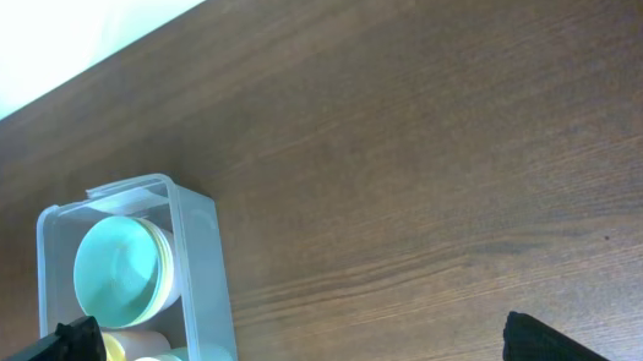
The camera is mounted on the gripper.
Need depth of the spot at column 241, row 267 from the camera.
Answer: about 0.444 m
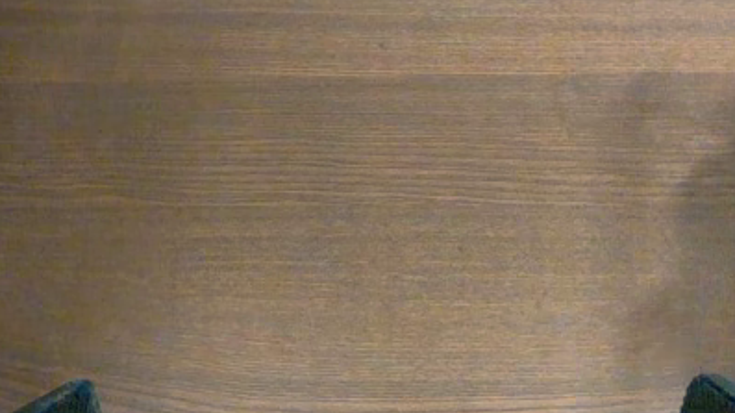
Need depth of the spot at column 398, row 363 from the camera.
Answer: about 0.435 m
